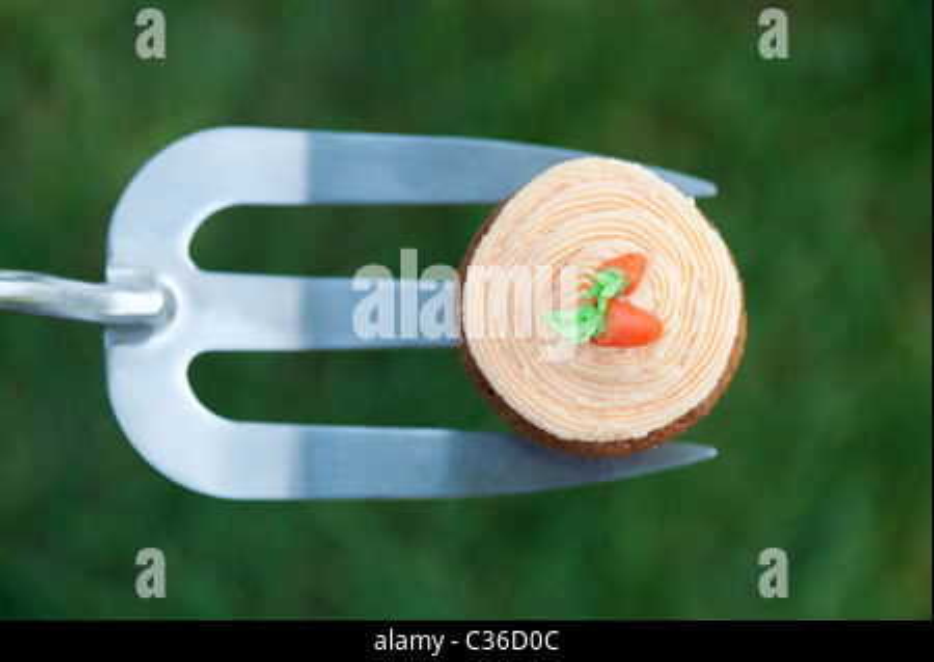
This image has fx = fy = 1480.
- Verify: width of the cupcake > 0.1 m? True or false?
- False.
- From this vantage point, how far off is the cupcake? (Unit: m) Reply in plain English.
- Roughly 0.316 m.
